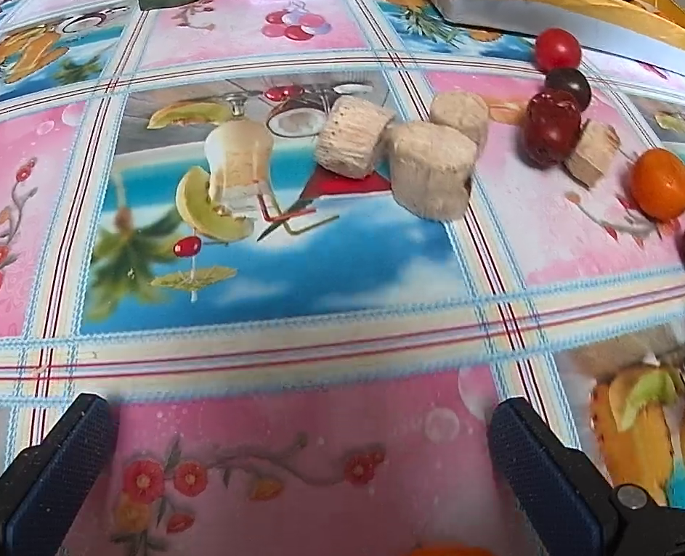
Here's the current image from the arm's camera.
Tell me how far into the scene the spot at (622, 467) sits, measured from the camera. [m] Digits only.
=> 0.110
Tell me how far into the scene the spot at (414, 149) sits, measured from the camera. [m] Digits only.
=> 0.142
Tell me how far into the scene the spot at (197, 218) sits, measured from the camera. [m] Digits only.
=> 0.148
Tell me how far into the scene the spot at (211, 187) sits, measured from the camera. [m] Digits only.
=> 0.156
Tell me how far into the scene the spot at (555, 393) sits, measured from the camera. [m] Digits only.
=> 0.123
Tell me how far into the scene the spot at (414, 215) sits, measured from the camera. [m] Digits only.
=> 0.156
